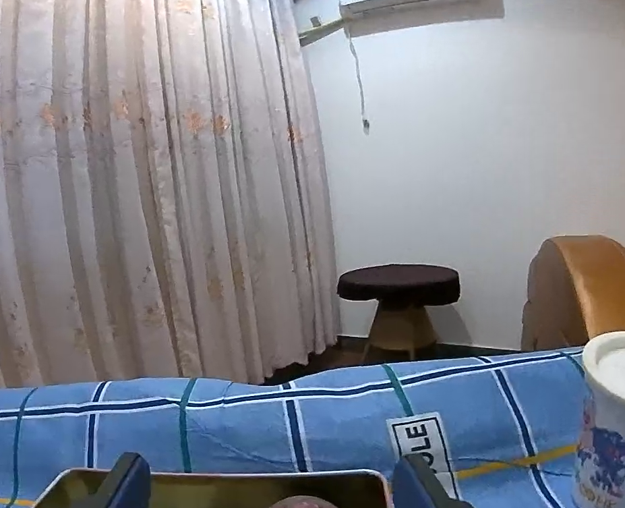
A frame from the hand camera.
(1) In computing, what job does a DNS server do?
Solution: It translates domain names into IP addresses.
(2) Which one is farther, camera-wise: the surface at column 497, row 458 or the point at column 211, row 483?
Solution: surface at column 497, row 458
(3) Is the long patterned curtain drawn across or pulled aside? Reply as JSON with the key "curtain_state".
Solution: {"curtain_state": "drawn across"}
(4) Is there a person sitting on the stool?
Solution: No, nobody is sitting on the stool.
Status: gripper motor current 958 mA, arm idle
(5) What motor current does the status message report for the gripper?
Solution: 958 mA
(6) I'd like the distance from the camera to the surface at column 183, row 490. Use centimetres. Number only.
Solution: 20.1
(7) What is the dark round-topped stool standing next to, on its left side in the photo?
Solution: The long curtain
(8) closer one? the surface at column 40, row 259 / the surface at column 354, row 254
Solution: surface at column 40, row 259
